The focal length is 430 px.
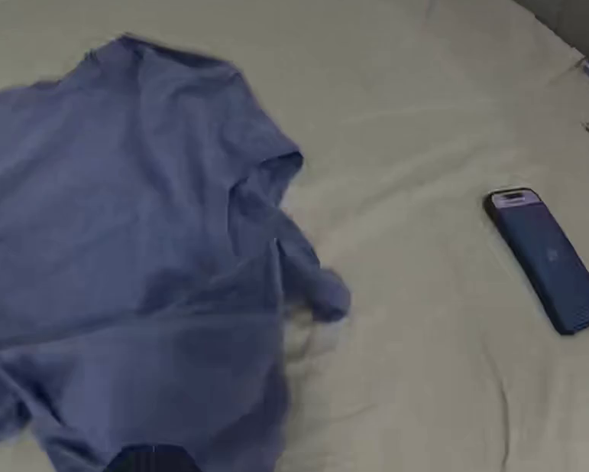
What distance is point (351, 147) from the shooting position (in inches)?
16.54

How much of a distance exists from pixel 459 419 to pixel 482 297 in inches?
4.10

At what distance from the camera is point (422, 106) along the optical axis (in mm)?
486

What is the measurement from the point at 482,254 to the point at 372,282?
0.374ft

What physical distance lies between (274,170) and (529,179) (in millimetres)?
280

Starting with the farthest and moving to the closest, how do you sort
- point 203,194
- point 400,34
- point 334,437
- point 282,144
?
point 400,34
point 282,144
point 203,194
point 334,437

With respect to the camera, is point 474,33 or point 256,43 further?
point 474,33

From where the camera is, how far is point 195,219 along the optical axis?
1.099ft

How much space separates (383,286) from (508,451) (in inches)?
5.90

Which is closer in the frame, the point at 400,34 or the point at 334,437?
the point at 334,437

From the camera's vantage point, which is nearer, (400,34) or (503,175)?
(503,175)

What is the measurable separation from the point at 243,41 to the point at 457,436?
514mm

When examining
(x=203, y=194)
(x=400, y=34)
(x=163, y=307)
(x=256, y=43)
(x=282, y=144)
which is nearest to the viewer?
(x=163, y=307)

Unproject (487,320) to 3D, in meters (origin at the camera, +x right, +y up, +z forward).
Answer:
(0.152, -0.061, 0.320)

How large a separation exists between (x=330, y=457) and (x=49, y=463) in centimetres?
16.6

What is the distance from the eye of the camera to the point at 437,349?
296 millimetres

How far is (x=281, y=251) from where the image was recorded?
30.4cm

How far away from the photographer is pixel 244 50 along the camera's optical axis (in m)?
0.533

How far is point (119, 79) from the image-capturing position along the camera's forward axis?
430mm

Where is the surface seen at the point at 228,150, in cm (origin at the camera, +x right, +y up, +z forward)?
(-5.7, 7.7, 38.2)

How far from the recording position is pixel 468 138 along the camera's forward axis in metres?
0.462

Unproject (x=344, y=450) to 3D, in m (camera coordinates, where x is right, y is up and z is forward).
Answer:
(0.036, -0.125, 0.241)

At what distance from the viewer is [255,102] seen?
0.444 m
